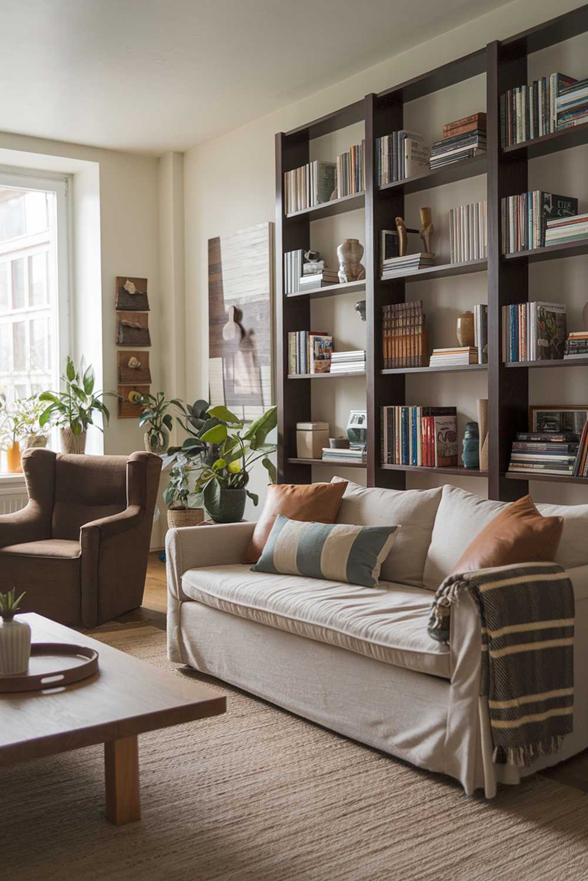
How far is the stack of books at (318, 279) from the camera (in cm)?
462.5
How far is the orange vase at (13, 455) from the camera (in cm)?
608.6
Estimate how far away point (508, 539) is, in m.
2.693
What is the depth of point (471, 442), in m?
3.893
